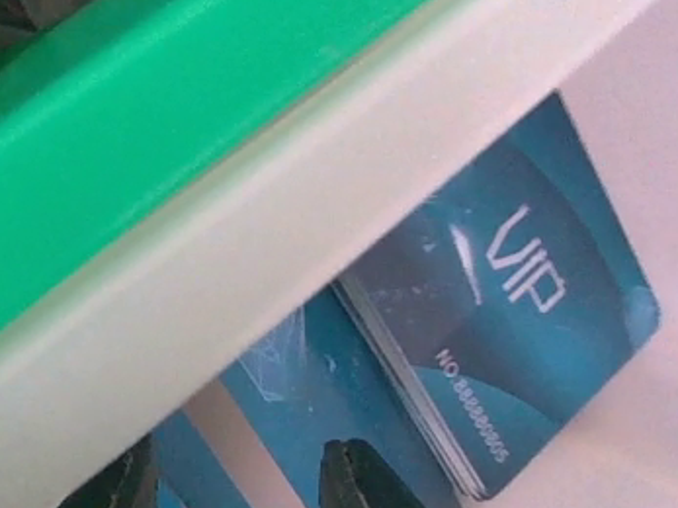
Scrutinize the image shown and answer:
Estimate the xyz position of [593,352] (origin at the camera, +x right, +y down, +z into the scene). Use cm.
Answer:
(5.5, 2.1, 18.0)

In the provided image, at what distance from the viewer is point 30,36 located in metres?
0.105

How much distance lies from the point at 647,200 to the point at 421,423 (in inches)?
3.00

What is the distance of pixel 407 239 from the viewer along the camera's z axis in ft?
0.482

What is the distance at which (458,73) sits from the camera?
0.066m

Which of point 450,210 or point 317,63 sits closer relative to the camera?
point 317,63

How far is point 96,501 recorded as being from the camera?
0.243 ft

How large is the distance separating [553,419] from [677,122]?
0.244ft

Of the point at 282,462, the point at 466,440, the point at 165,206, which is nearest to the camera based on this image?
the point at 165,206

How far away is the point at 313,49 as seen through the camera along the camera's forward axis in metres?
0.061

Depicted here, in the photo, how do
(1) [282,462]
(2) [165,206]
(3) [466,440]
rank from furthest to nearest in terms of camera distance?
(3) [466,440]
(1) [282,462]
(2) [165,206]

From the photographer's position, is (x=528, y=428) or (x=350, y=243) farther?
(x=528, y=428)

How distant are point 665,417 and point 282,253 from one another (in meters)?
0.169

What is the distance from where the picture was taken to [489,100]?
0.225 ft

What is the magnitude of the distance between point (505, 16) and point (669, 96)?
13.5 centimetres

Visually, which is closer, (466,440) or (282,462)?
(282,462)

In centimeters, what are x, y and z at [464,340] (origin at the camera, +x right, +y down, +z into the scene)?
(2.4, 1.7, 16.0)

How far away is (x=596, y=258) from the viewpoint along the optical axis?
0.576 ft

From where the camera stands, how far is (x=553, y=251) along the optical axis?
0.551 ft

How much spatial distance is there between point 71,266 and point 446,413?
120 mm

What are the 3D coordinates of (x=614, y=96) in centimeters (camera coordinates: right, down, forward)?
(6.0, -3.5, 17.8)

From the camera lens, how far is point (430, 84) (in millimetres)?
65

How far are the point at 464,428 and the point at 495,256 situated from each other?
0.036m
